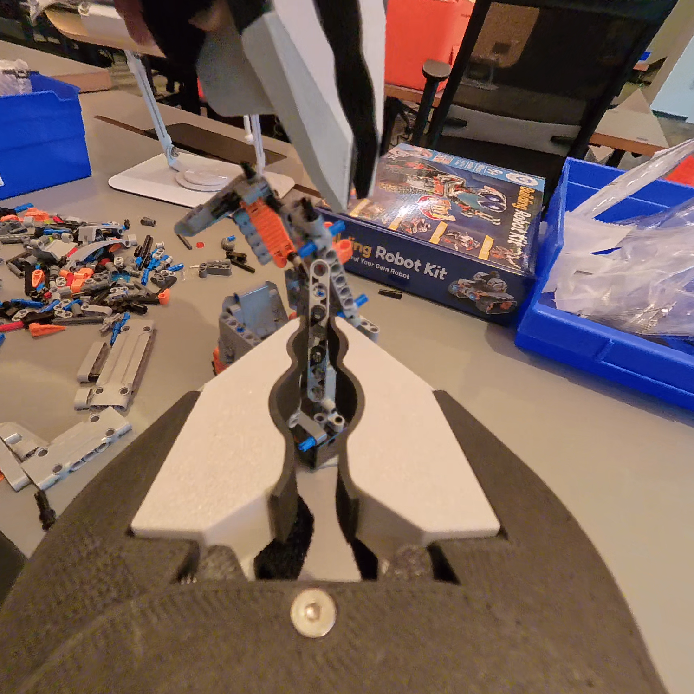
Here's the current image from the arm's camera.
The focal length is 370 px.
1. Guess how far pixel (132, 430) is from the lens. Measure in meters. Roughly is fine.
0.24 meters
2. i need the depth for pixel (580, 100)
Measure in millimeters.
1151 millimeters
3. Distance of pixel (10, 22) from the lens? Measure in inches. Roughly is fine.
74 inches
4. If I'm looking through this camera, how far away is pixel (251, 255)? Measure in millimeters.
416 millimeters
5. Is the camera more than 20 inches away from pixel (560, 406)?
no
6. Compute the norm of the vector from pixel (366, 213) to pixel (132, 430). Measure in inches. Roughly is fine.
12 inches
